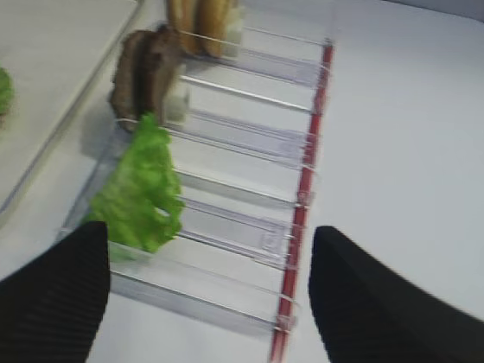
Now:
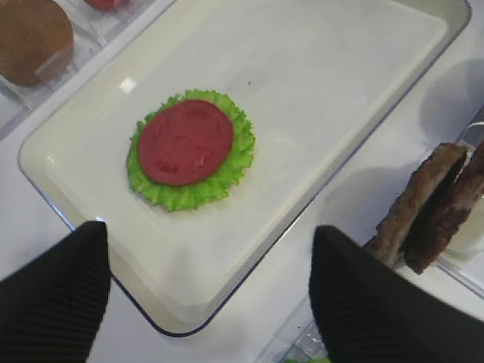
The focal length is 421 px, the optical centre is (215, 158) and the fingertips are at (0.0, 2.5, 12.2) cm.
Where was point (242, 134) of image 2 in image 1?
out of view
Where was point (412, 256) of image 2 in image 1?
[142, 102]
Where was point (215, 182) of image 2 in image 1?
out of view
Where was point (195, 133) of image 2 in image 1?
out of view
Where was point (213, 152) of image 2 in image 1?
out of view
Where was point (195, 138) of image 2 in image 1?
out of view
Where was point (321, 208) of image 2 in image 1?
[83, 124]
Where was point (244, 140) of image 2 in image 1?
[0, 80]
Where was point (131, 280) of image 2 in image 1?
out of view
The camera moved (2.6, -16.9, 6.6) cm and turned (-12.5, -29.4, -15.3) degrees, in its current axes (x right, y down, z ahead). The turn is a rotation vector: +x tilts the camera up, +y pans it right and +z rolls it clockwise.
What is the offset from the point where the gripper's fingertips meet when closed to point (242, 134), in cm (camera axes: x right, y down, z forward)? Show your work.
Match in image 1: out of view, so can't triangulate
Depth ≈ 34.6 cm
Right of the camera = (x - centre x) × depth / focal length = (242 - 215) × 34.6 / 421 = 2.2 cm
Down from the camera = (y - centre y) × depth / focal length = (134 - 158) × 34.6 / 421 = -2.0 cm
Offset = (right, down, depth) - fingertips = (2.2, -2.0, 34.6) - (0.0, 2.5, 12.2) = (2.2, -4.5, 22.4) cm
Between the fingers? no
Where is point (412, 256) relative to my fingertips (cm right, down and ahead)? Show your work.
Match in image 1: (142, 102)
Lens distortion: small
With the camera's turn undone = (142, 102) rotated by (12.5, 29.4, 15.3) degrees = (399, 9)
Shift in y = 9 - 256 = -247 px
Pixels from centre = 9 - 158 = -149 px
Depth = (focal length × move down - pixels from centre × move ahead) / shift = (421 × (-16.9) - (-149) × 6.6) / (-247) = (-7114.9 - (-983.4)) / (-247) = -6131.5 / (-247) = 24.8 cm
Right of the camera = (x - centre x) × depth / focal length = (412 - 215) × 24.8 / 421 = 11.6 cm
Down from the camera = (y - centre y) × depth / focal length = (256 - 158) × 24.8 / 421 = 5.8 cm
Offset = (right, down, depth) - fingertips = (11.6, 5.8, 24.8) - (0.0, 2.5, 12.2) = (11.6, 3.3, 12.6) cm
Between the fingers? no
